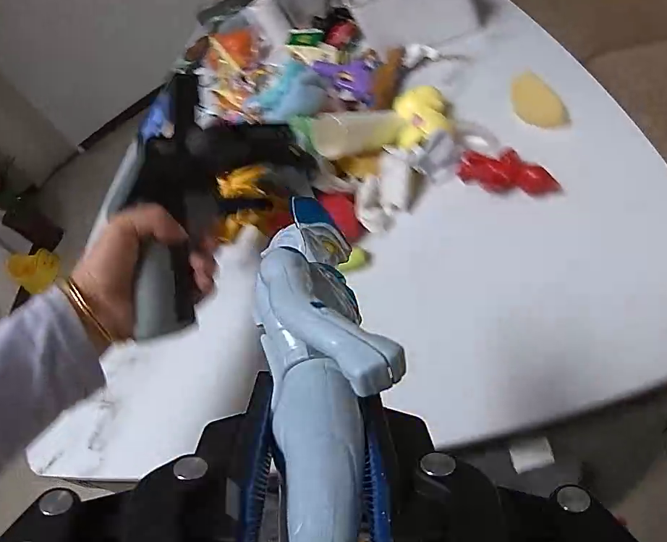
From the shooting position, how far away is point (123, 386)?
0.450 meters

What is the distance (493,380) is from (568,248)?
0.396ft

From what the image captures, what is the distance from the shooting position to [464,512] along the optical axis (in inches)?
2.53

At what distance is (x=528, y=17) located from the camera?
1.680 feet

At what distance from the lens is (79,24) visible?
2830 mm

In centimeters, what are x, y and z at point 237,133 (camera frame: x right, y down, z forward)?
(-7.2, -10.4, 32.0)

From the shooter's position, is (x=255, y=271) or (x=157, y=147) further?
(x=255, y=271)

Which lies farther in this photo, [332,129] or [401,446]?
[332,129]

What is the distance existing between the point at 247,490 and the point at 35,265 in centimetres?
301.2

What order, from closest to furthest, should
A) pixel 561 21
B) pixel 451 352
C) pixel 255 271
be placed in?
1. pixel 451 352
2. pixel 255 271
3. pixel 561 21

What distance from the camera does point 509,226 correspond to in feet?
1.141

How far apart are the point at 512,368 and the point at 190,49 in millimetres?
1027

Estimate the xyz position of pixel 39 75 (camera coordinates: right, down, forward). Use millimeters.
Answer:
(-2644, -1790, 3100)

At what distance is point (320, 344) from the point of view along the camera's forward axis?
10.3 centimetres

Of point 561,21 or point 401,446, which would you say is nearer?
point 401,446

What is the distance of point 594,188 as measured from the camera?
0.326 meters

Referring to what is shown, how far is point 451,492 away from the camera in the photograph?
0.228ft

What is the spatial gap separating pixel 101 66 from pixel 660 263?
4075 mm

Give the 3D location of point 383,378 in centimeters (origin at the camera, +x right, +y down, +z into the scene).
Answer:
(1.1, 2.4, 9.6)

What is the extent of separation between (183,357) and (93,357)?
0.181 metres

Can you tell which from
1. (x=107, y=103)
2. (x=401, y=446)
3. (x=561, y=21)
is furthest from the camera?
(x=107, y=103)

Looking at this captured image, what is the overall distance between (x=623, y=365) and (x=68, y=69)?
4251mm

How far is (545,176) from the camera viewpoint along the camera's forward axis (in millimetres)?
330
